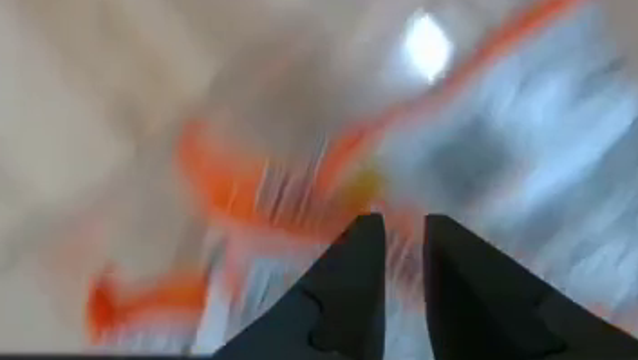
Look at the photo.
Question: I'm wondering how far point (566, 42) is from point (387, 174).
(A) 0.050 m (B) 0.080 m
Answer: (B) 0.080 m

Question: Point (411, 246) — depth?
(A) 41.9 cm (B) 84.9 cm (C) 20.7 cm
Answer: (C) 20.7 cm

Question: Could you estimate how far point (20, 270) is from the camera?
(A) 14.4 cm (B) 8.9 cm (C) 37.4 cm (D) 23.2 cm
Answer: (D) 23.2 cm

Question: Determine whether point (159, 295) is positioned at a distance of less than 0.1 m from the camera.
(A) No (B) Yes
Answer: (A) No

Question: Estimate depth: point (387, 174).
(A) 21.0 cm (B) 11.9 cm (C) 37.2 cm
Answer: (A) 21.0 cm

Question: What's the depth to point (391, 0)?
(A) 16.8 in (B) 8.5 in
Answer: (B) 8.5 in

